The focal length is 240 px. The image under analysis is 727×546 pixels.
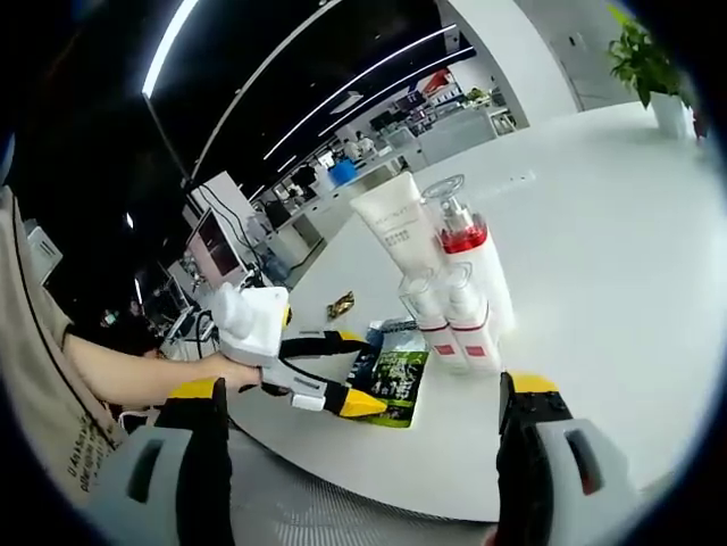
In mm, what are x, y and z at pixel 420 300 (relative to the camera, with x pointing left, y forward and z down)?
(-42, 167, 21)

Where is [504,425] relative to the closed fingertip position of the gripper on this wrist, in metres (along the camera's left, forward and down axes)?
(-0.045, -0.061, 0.005)

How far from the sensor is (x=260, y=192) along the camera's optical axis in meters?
4.853

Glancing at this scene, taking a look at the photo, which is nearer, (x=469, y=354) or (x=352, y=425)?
(x=469, y=354)

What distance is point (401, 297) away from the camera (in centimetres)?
17.4

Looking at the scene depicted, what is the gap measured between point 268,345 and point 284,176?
5234mm

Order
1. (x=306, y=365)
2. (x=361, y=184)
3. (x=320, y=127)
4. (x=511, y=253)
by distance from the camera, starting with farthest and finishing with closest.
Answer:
(x=320, y=127) > (x=361, y=184) > (x=306, y=365) > (x=511, y=253)

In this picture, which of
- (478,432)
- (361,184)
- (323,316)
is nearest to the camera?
(478,432)

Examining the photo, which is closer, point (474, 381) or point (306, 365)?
point (474, 381)

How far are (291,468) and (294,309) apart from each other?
0.421 m

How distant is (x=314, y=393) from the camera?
8.15 inches

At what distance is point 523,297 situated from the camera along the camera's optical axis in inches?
9.02

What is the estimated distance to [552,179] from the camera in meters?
0.350

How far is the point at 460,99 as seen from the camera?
138.11 inches

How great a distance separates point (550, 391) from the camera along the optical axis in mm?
65

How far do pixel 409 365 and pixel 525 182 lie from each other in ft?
1.492

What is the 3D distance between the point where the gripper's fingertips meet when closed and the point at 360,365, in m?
0.186

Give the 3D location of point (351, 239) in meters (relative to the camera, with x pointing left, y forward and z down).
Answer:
(0.034, 0.785, -0.106)

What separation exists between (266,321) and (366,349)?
0.161 m

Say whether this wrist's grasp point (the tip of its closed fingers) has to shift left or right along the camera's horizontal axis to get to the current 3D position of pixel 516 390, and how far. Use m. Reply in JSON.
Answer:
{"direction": "right", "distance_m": 0.053}

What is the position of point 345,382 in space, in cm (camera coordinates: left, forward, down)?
(2.1, 29.2, 14.7)

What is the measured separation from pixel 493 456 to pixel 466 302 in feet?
0.434

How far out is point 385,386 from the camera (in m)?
0.249

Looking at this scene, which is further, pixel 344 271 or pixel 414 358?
pixel 344 271

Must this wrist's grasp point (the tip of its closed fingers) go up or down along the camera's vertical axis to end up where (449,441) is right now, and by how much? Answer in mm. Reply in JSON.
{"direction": "down", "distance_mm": 93}

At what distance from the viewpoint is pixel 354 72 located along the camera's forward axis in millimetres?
3139

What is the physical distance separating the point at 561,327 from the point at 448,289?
146 mm
